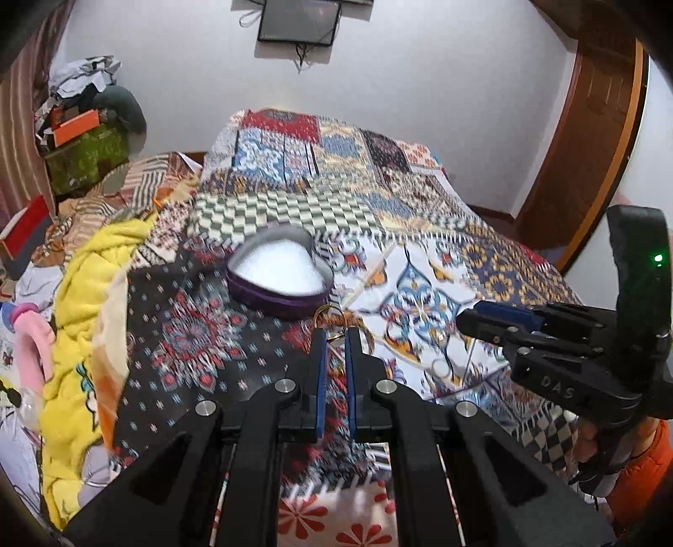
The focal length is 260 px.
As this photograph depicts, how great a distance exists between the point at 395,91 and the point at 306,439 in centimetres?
166.0

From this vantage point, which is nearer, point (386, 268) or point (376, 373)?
point (376, 373)

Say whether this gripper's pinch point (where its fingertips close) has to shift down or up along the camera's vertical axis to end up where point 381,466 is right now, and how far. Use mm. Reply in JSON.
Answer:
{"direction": "down", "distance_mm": 100}

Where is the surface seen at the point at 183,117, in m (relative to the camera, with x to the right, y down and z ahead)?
(-0.909, -0.904, 1.123)

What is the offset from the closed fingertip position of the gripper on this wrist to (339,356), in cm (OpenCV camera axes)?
(0.2, 3.8, 8.2)

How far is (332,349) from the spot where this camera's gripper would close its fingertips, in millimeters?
93

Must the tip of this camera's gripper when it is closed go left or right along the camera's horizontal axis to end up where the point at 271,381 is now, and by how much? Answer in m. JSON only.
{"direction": "left", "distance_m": 0.049}

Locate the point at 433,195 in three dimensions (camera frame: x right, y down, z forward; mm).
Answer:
(274, -217, 685)

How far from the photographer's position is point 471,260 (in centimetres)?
34.0

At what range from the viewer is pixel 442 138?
4.886 ft

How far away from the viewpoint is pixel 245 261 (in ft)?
0.77

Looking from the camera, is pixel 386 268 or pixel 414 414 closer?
pixel 414 414

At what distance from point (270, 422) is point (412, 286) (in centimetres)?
25.3

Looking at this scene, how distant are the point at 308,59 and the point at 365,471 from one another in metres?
1.59

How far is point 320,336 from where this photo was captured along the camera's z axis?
0.366ft

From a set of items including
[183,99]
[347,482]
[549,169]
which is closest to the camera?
[347,482]

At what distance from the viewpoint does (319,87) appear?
118.7cm

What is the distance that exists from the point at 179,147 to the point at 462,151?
6.256 ft

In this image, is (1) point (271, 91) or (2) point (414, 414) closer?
(2) point (414, 414)

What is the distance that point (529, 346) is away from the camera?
0.357 ft

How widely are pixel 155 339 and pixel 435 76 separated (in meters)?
1.76

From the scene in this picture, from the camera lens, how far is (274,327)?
0.735ft

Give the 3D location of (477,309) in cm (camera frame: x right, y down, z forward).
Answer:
(11.3, 3.1, 18.7)

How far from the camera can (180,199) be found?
0.47 meters

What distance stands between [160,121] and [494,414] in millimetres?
1830

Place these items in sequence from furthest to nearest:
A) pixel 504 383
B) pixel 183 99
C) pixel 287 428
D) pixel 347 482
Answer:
pixel 183 99 → pixel 504 383 → pixel 347 482 → pixel 287 428

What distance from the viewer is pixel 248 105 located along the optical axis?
1.19 m
